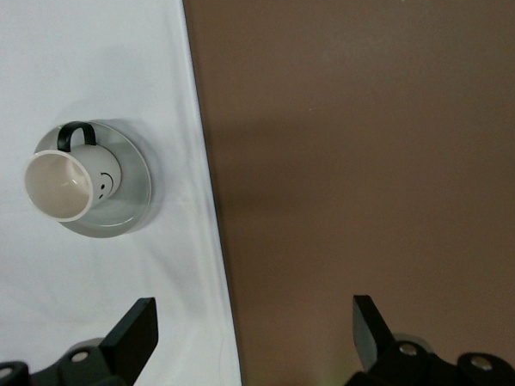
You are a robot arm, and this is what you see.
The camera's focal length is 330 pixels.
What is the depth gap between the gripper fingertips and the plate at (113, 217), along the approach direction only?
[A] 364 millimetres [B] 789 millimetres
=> A
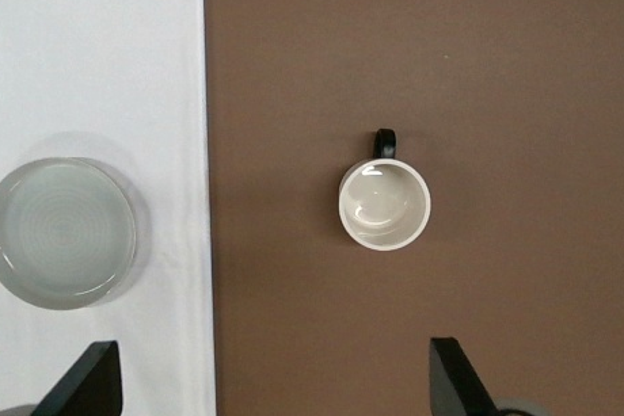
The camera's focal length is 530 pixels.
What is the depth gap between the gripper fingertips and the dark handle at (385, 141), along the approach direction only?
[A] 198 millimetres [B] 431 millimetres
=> B
